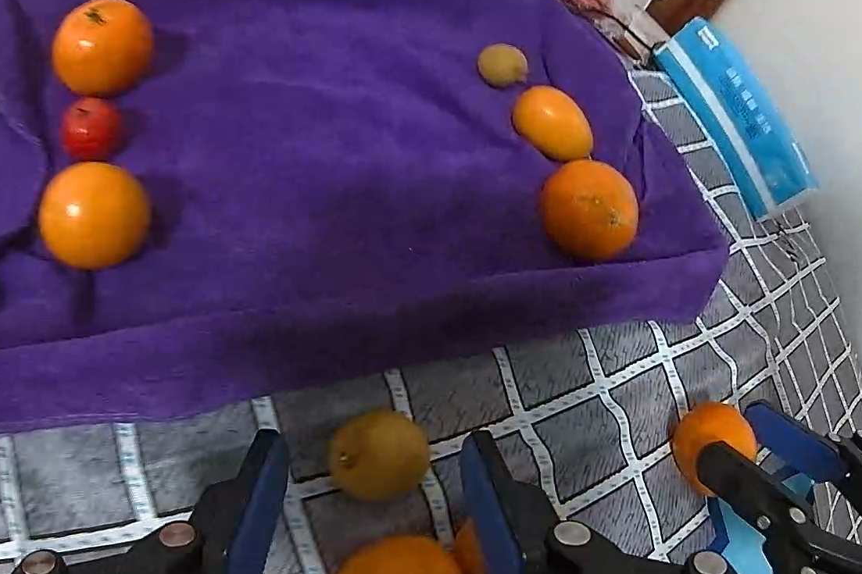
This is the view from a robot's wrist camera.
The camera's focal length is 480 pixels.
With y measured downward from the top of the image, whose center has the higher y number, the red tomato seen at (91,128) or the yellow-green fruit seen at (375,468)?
the yellow-green fruit
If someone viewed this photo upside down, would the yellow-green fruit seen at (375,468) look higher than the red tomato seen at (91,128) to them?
yes
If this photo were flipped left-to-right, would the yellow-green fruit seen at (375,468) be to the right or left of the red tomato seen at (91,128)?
left
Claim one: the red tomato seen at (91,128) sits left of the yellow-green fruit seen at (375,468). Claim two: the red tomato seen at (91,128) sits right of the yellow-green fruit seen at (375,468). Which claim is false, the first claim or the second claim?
the second claim
